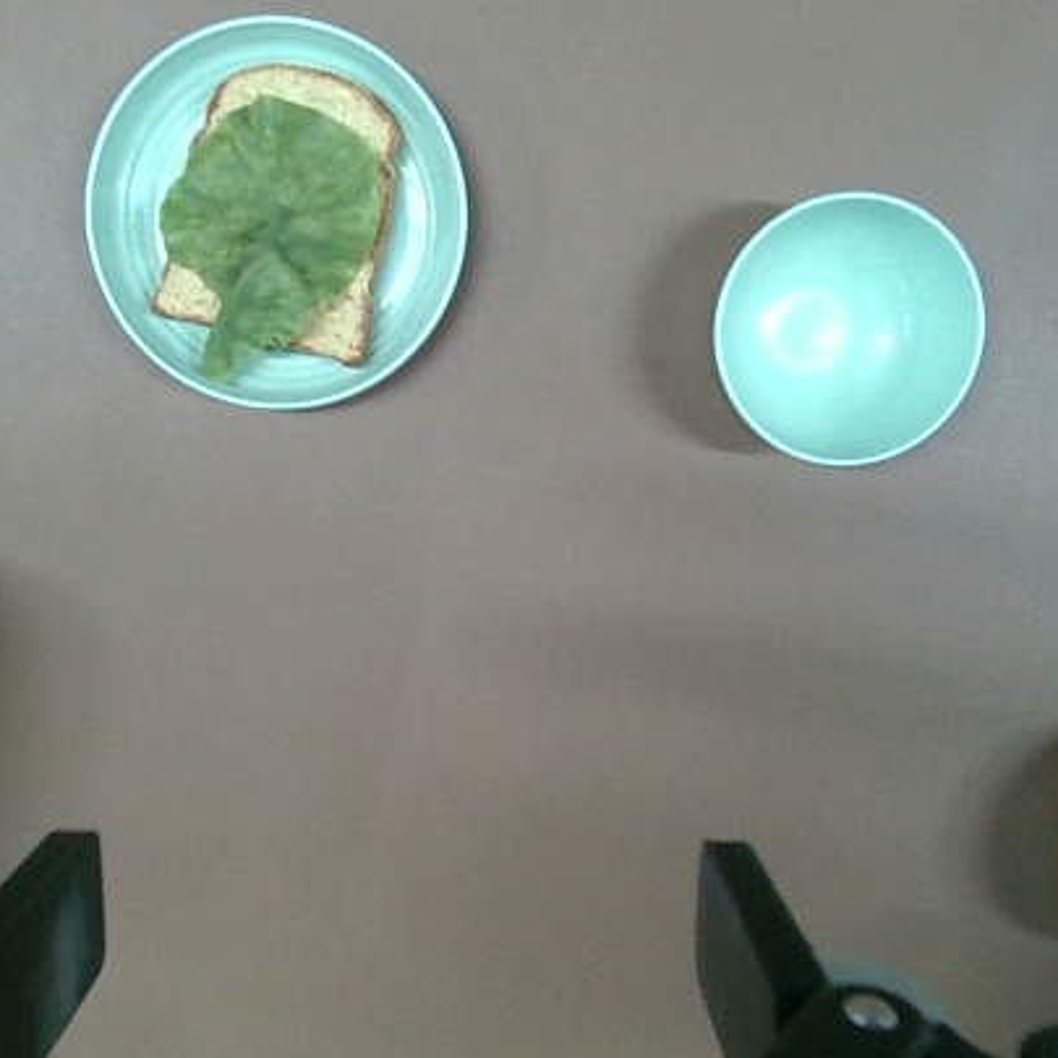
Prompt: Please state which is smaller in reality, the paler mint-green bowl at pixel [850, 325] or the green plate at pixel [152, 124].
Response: the paler mint-green bowl

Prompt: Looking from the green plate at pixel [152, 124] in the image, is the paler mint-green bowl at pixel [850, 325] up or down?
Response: down

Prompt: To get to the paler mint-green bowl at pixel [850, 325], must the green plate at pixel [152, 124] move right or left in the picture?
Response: right

